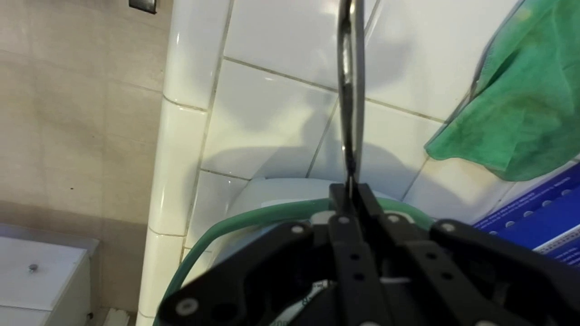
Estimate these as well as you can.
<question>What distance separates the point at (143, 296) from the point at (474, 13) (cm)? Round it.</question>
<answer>Measured point to point, the point at (143, 296) and the point at (474, 13) are 47 centimeters apart.</answer>
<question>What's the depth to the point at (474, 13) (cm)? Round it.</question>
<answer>Relative to the camera, the point at (474, 13) sits at a depth of 26 centimeters.</answer>
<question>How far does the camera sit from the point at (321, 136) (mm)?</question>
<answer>The point at (321, 136) has a depth from the camera of 312 millimeters.</answer>
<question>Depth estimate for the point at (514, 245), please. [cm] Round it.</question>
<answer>The point at (514, 245) has a depth from the camera of 11 centimeters.</answer>
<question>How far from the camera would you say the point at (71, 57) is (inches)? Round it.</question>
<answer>The camera is separated from the point at (71, 57) by 45 inches.</answer>
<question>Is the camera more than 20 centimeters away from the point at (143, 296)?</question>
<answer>yep</answer>
